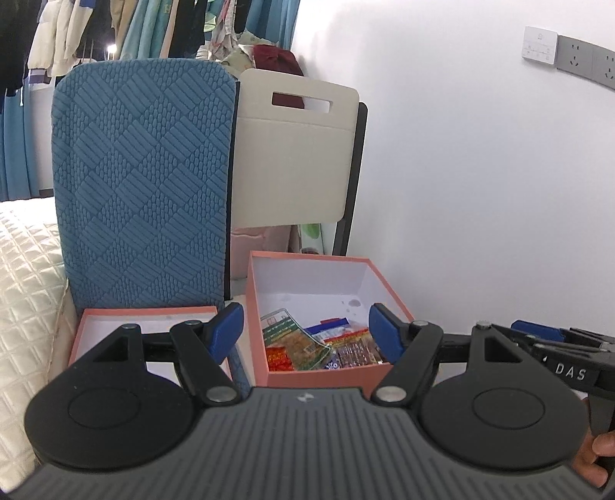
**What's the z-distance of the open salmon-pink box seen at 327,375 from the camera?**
39.2 centimeters.

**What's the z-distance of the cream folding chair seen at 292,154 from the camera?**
61.5 centimeters.

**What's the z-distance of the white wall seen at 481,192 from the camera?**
57.6 centimeters.

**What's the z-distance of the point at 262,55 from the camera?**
119.4 centimeters.

